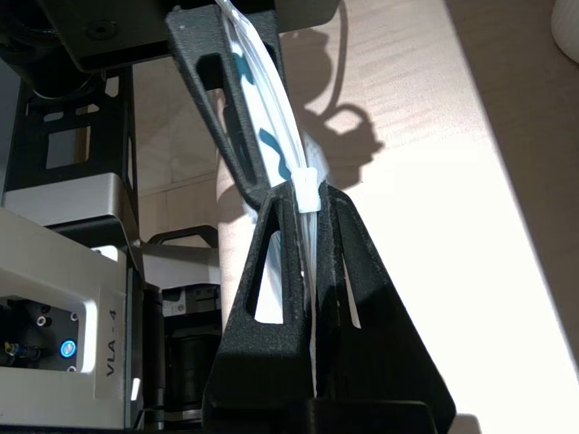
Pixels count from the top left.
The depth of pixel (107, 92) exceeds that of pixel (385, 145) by 0.21 metres.
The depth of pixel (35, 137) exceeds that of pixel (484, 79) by 0.20 metres.
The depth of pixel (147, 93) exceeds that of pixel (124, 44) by 1.29 metres.
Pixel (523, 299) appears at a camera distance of 0.26 metres.
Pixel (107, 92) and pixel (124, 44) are 0.40 metres apart.
